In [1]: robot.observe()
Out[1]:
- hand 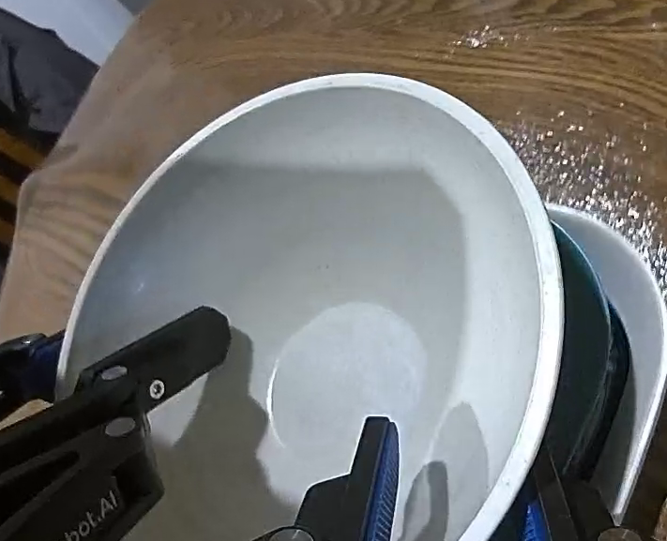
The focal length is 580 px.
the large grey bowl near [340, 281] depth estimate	17.7cm
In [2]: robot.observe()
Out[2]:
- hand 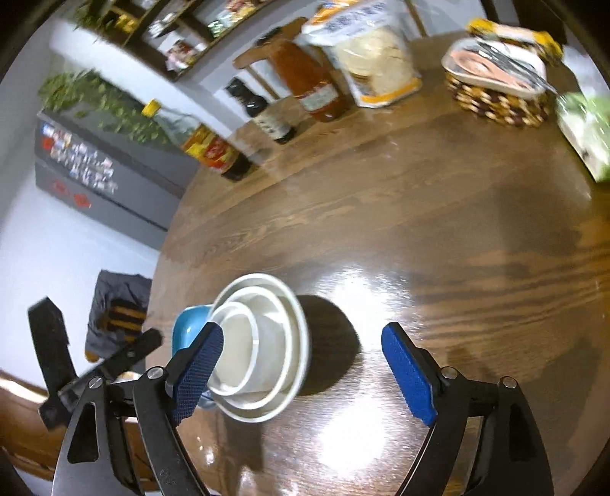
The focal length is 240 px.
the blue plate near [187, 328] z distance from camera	33.4cm
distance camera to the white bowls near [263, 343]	17.0cm
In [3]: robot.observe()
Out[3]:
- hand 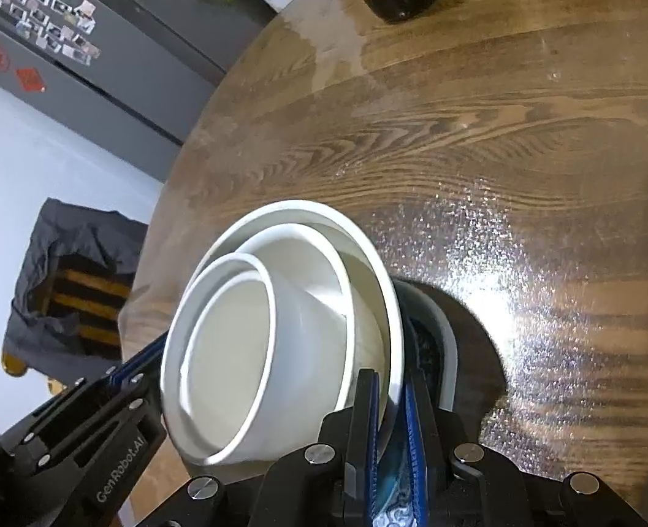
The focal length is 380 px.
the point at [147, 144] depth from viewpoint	146.3cm
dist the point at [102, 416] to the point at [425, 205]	19.5cm
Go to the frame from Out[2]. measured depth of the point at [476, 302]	15.0cm
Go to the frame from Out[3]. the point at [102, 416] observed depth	12.7cm
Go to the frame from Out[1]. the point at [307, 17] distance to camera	29.5cm
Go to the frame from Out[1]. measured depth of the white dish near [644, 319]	12.0cm
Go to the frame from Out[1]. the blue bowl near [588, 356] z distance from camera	12.0cm
